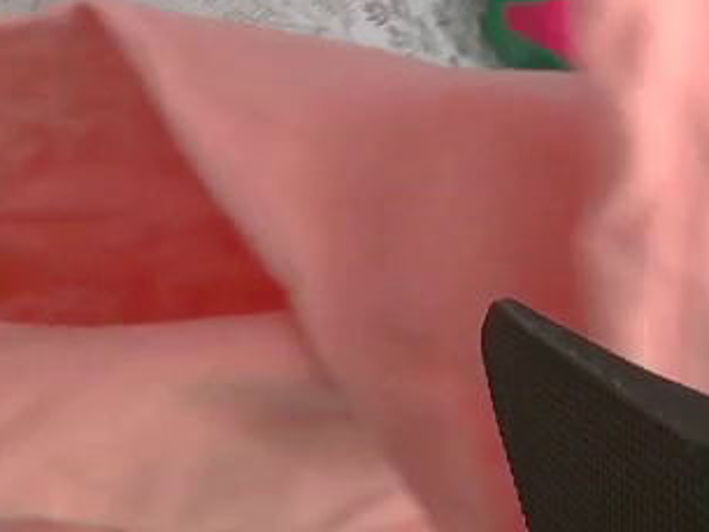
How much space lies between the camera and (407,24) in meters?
0.590

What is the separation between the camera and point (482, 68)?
2.186 ft

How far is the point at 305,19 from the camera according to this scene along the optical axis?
512mm

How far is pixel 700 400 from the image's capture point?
10.6cm

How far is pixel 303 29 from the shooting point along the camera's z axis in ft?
1.675

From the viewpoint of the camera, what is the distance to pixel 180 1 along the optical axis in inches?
17.15

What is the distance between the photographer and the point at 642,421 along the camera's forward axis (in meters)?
0.100

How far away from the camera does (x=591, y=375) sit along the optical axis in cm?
11.3

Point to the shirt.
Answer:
[259, 224]
